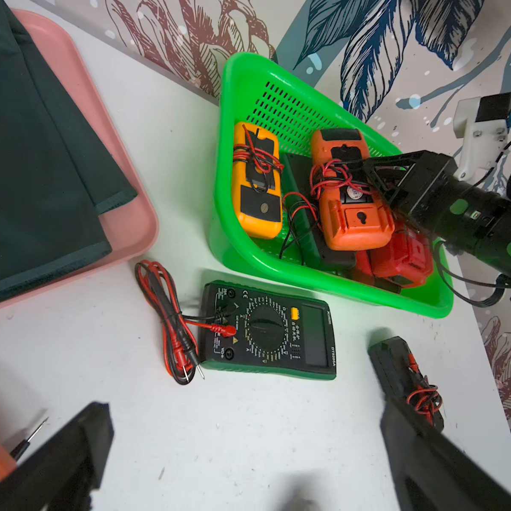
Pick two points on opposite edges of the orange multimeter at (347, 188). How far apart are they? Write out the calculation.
Physical span ≈ 16.8 cm
Edge pixels: (333, 129), (363, 250)
Span in the image = √((363 - 333)² + (250 - 129)²) = 125 px
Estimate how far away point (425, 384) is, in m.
0.370
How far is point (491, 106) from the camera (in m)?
0.294
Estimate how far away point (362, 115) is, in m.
0.510
